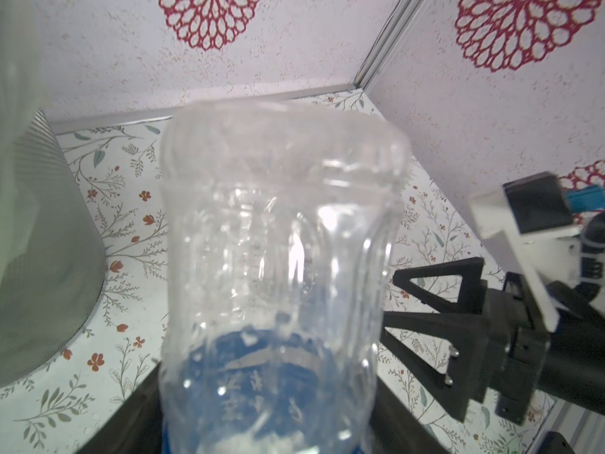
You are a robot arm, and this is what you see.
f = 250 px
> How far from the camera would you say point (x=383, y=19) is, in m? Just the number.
0.597
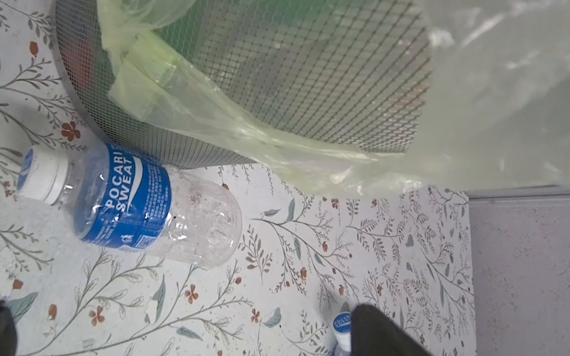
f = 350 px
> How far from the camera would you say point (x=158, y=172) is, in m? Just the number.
0.226
